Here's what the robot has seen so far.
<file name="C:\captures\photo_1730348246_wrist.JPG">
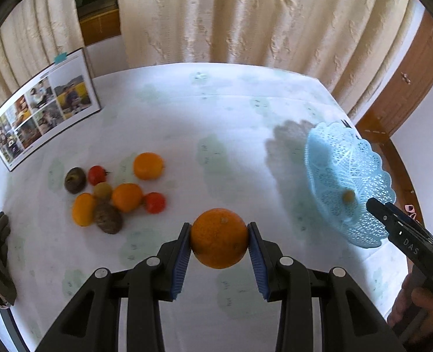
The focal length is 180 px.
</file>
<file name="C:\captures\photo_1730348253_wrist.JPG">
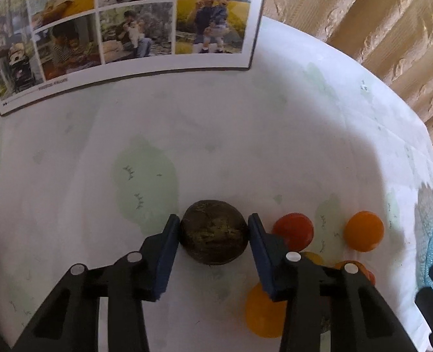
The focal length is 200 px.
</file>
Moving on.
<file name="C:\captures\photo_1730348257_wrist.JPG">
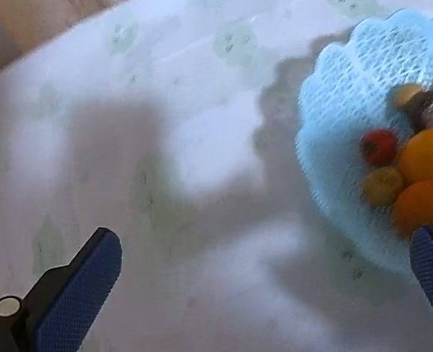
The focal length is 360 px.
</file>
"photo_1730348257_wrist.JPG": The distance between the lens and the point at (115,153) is 0.326 m.
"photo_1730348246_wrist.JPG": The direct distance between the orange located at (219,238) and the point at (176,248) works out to 0.025 m.
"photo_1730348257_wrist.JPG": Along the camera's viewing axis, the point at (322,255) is 0.236 m out.
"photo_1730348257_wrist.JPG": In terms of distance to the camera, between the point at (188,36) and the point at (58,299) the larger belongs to the point at (188,36).
